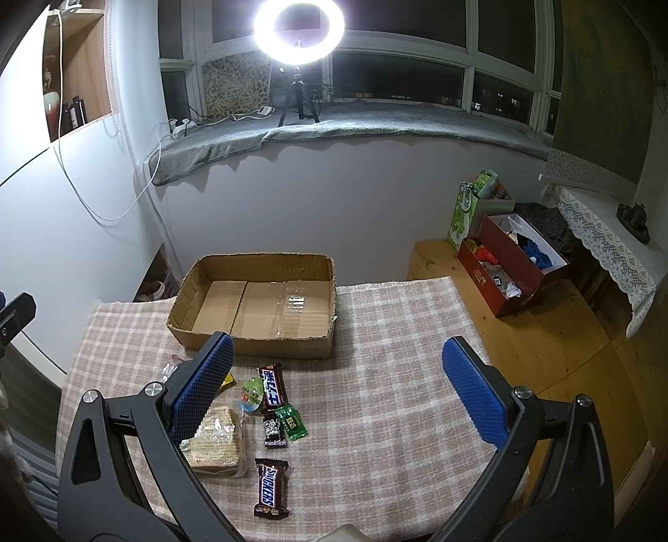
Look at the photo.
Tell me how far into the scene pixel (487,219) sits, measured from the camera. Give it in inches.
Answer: I'd estimate 29.2 in.
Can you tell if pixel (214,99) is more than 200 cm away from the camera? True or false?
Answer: false
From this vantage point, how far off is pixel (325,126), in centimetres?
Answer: Depth: 66.3 cm.
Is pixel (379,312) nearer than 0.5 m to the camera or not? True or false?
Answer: true
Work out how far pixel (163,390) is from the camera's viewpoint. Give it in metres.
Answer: 0.065 m, roughly.
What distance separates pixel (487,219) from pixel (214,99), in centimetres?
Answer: The distance is about 136.3 cm.
